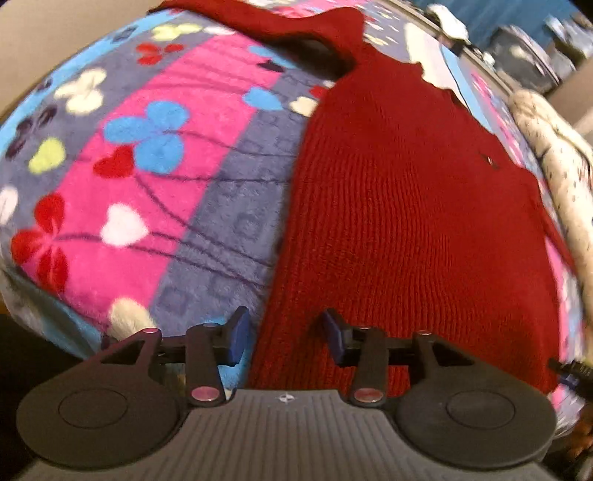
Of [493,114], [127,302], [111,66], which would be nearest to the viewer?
[127,302]

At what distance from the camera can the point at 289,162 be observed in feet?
0.693

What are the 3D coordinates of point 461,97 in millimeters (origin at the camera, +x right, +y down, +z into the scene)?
(465, -404, 550)

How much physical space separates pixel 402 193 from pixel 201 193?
0.169 meters

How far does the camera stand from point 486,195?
311 millimetres

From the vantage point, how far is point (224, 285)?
0.163 meters

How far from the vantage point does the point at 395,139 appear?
0.870 ft

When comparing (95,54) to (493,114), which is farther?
(493,114)

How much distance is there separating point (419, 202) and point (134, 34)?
382 mm

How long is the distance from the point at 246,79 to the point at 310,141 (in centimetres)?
10.5

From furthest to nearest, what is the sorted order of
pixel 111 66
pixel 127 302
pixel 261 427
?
1. pixel 111 66
2. pixel 127 302
3. pixel 261 427

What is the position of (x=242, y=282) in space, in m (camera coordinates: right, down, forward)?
(-0.028, 0.021, 0.168)

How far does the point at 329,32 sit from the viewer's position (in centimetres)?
26.2

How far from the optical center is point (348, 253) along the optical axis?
0.182m

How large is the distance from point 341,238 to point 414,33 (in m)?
1.106

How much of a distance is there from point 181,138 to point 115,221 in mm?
79

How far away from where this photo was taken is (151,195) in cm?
16.3

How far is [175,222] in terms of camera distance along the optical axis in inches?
6.45

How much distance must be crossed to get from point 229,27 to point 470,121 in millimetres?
473

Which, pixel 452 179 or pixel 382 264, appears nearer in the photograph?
pixel 382 264

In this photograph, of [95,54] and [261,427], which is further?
[95,54]

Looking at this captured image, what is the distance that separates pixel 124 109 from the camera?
176 mm

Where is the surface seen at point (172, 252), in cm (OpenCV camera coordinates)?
(-7.0, 0.3, 15.8)
